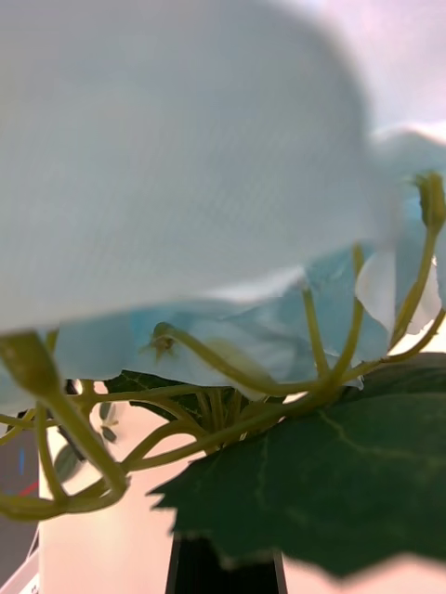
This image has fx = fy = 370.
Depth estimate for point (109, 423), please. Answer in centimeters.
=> It's 60 centimeters away.
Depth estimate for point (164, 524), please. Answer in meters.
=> It's 0.44 meters away.
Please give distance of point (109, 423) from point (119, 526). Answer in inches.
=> About 6 inches, straight-line.
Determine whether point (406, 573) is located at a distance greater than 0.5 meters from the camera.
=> no
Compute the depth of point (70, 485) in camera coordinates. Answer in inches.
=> 22 inches.
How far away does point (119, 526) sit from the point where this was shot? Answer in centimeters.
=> It's roughly 47 centimeters from the lens.
